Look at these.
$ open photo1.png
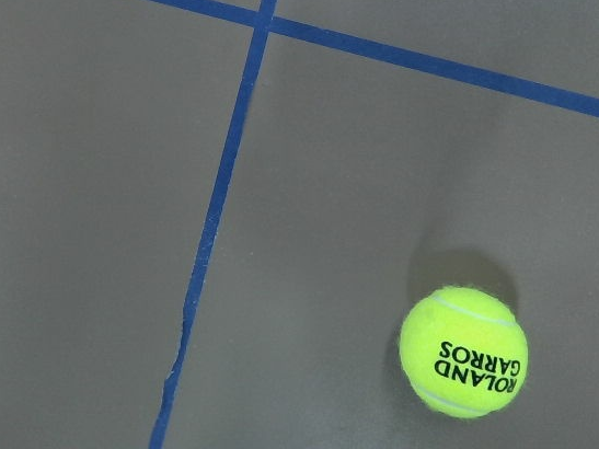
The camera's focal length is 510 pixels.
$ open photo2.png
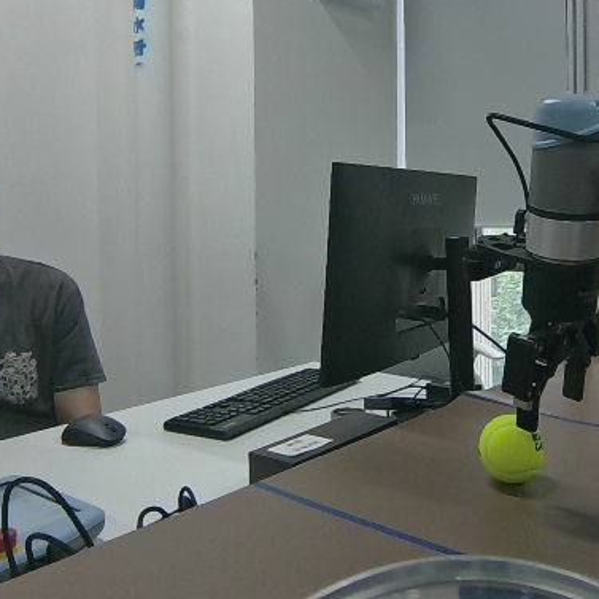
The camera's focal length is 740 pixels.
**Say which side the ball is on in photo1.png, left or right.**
right

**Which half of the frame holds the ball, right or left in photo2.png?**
right

